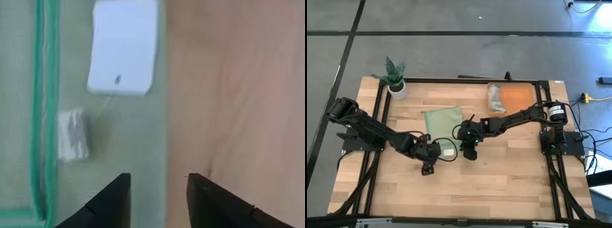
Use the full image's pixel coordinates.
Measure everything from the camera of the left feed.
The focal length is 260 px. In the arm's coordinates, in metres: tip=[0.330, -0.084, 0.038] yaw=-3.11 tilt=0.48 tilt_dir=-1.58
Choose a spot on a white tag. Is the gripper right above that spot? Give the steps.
White tag: pixel (124, 44)
Going straight down, the gripper lands at: (148, 186)
Error right in the image ≈ -0.014 m
Error up in the image ≈ 0.076 m
Image right, in the arm's axes = (cos(yaw), sin(yaw)) = (cos(-3.11), sin(-3.11)) = (-1.000, -0.032)
Image up, in the arm's axes = (-sin(yaw), cos(yaw)) = (0.032, -1.000)
Move = error right × image right + error up × image up = -0.014 × (-1.000, -0.032) + 0.076 × (0.032, -1.000) = (0.016, -0.076) m
Target = tip + move = (0.330, -0.084) + (0.016, -0.076) = (0.346, -0.160) m
Distance to move = √(0.016² + (-0.076)²) = 0.078 m
Lined up (within 0.02 m)? 0.078 ≥ 0.02, so no
